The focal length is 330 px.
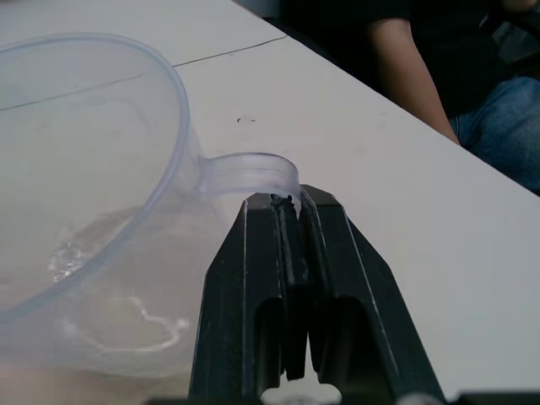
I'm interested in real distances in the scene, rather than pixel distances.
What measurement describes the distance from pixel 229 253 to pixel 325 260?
1.9cm

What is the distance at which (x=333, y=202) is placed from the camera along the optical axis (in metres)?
0.07

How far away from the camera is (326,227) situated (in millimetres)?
68

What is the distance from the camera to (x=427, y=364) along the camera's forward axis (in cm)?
5.6

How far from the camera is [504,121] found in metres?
0.74

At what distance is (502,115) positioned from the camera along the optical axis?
0.75 metres

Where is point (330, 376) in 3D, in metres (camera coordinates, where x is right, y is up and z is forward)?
(0.012, -0.036, 0.067)

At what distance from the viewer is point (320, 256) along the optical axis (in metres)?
0.06

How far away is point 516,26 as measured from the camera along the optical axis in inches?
33.17

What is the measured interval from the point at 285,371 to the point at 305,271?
2.3 centimetres

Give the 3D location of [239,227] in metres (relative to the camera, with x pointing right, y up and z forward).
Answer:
(-0.007, -0.006, 0.070)

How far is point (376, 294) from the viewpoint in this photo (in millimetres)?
59

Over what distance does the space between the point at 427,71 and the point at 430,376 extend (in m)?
0.77

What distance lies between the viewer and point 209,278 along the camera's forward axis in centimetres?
6.2

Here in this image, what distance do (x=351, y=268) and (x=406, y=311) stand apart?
1.2cm

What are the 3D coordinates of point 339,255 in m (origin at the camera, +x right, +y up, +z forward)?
(0.013, -0.011, 0.064)
